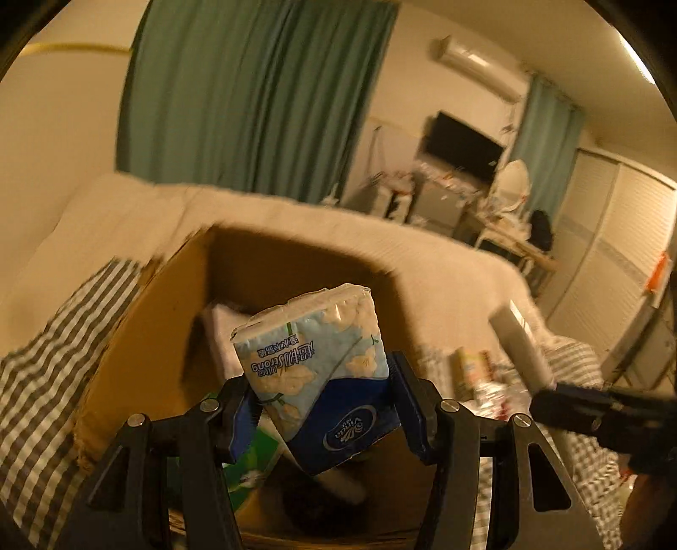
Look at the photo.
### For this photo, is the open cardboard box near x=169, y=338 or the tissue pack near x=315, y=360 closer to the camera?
the tissue pack

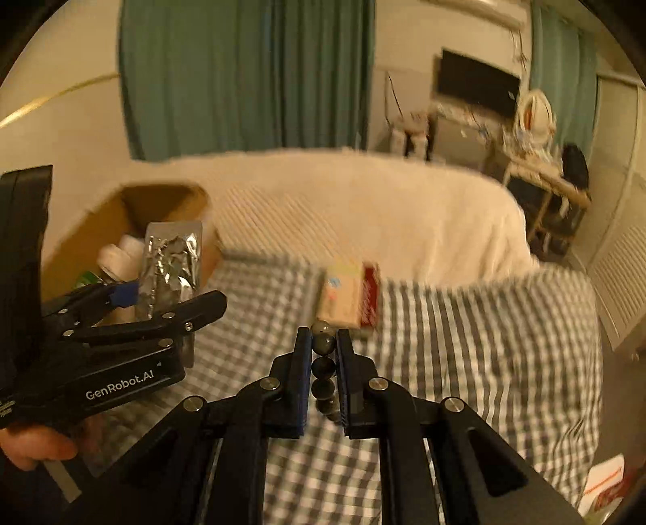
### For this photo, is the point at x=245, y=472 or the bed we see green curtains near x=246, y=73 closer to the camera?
the point at x=245, y=472

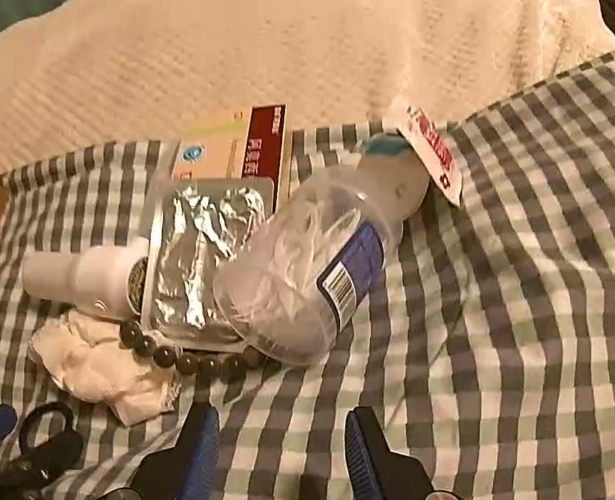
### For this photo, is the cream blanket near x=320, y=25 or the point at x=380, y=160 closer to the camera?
the point at x=380, y=160

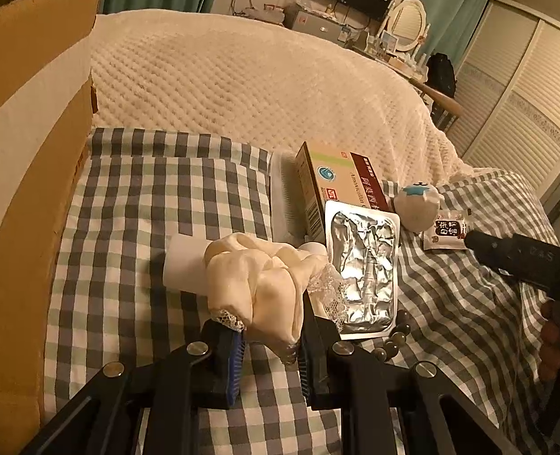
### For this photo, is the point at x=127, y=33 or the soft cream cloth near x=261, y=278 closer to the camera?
the soft cream cloth near x=261, y=278

